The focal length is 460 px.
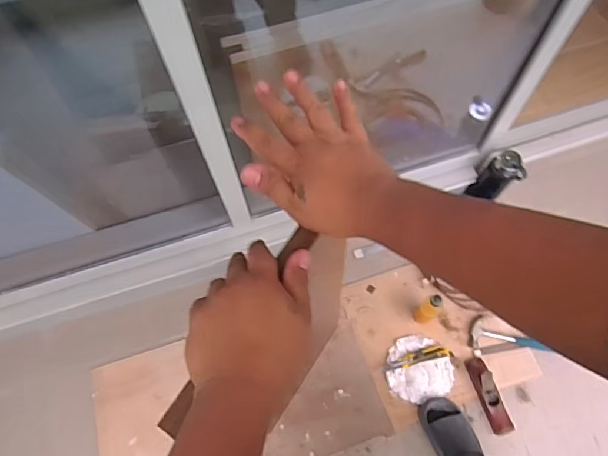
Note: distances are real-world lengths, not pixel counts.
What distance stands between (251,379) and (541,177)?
1.473 metres

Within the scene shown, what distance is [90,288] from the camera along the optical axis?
52.42 inches

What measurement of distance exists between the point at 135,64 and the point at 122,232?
45.9 centimetres

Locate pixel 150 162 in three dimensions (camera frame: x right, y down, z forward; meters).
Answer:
(-0.382, -0.163, 1.136)

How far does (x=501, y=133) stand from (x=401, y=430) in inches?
32.05

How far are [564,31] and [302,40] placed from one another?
0.964 meters

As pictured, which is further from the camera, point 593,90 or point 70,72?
point 593,90

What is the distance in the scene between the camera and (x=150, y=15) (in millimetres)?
598

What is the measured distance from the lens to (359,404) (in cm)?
95.2

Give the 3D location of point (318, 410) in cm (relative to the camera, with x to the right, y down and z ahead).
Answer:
(2.9, 37.6, 94.4)

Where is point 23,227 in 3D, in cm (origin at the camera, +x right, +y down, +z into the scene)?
(-80.0, -0.2, 129.7)

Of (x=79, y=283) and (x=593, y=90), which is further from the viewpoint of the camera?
(x=593, y=90)

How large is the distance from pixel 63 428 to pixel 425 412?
955 millimetres

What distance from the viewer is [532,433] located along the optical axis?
3.790 feet

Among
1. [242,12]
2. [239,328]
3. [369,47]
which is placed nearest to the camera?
[239,328]

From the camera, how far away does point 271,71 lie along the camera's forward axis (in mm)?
1570

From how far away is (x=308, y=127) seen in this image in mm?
414

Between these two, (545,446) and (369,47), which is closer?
(545,446)

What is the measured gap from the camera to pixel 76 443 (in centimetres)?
120.0

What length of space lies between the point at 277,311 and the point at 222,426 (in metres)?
0.091

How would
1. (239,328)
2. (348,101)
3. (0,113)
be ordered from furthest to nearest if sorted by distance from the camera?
(0,113) → (348,101) → (239,328)

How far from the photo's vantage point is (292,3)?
165.8cm

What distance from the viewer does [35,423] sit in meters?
1.220
